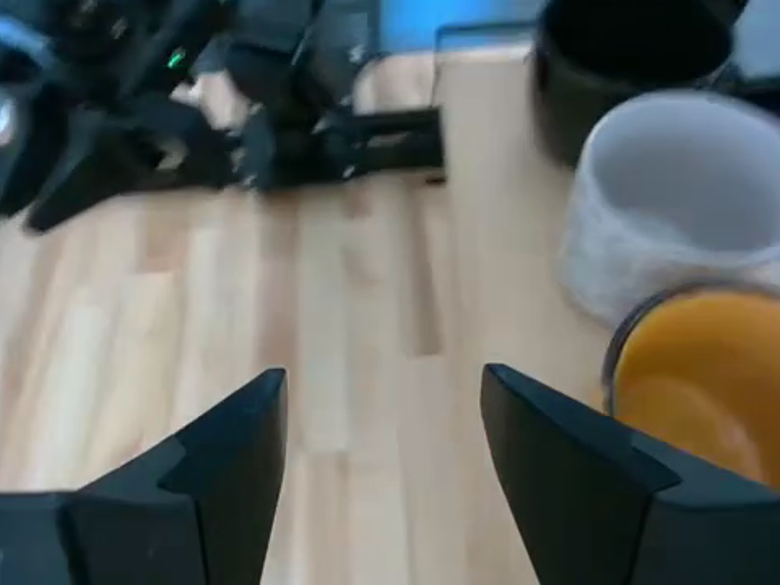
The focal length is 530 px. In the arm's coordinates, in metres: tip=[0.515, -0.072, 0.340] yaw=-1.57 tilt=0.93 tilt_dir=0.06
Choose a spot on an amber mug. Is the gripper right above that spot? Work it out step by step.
Amber mug: at (727, 355)
Going straight down, the gripper lands at: (388, 570)
Gap right in the image ≈ 0.162 m
Gap up in the image ≈ 0.067 m
Image right, in the arm's axes = (cos(yaw), sin(yaw)) = (cos(-1.57), sin(-1.57)) = (0.001, -1.000)
Image up, in the arm's axes = (-sin(yaw), cos(yaw)) = (1.000, 0.001)
Move = gap right × image right + gap up × image up = 0.162 × (0.001, -1.000) + 0.067 × (1.000, 0.001) = (0.067, -0.162) m
New position = tip + move = (0.515, -0.072) + (0.067, -0.162) = (0.582, -0.234) m
Distance to move = √(0.067² + (-0.162)²) = 0.175 m
Lined up (within 0.02 m)? 0.175 ≥ 0.02, so no
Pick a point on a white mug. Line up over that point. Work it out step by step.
White mug: at (702, 195)
Going straight down, the gripper lands at: (388, 570)
Gap right in the image ≈ 0.178 m
Gap up in the image ≈ 0.155 m
Image right, in the arm's axes = (cos(yaw), sin(yaw)) = (cos(-1.57), sin(-1.57)) = (0.001, -1.000)
Image up, in the arm's axes = (-sin(yaw), cos(yaw)) = (1.000, 0.001)
Move = gap right × image right + gap up × image up = 0.178 × (0.001, -1.000) + 0.155 × (1.000, 0.001) = (0.155, -0.178) m
New position = tip + move = (0.515, -0.072) + (0.155, -0.178) = (0.670, -0.250) m
Distance to move = √(0.155² + (-0.178)²) = 0.236 m
Lined up before the move (within 0.02 m)? 0.236 ≥ 0.02, so no
